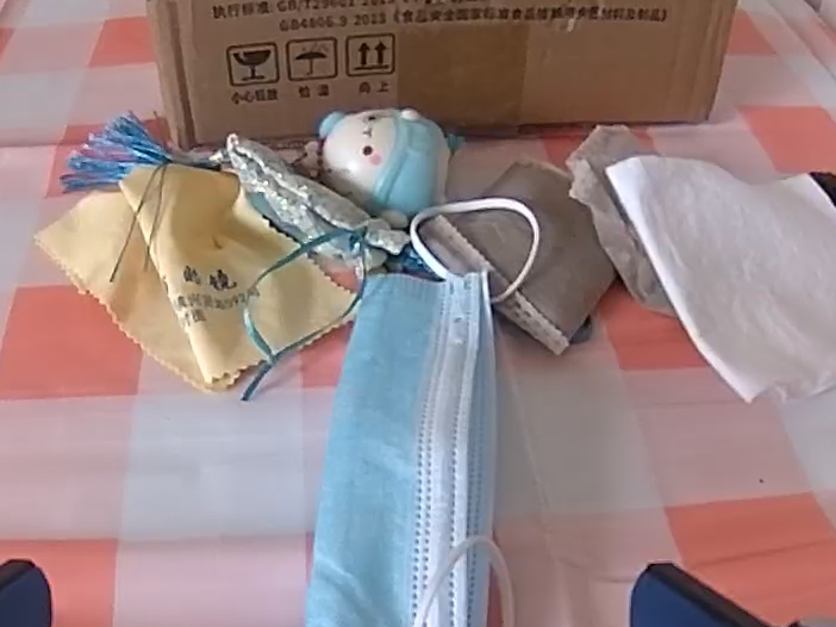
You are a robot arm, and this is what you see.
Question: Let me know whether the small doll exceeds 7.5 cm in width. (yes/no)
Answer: no

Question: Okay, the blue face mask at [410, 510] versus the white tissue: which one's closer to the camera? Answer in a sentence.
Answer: The blue face mask is closer.

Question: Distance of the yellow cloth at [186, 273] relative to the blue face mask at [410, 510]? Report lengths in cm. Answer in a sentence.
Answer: I'd say 12.5 cm.

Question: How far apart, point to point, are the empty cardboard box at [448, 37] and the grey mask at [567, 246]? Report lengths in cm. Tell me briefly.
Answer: About 10.4 cm, straight-line.

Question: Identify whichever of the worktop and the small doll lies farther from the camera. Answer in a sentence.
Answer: The small doll lies farther out.

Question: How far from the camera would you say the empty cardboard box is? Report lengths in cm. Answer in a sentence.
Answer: It's 35.0 cm away.

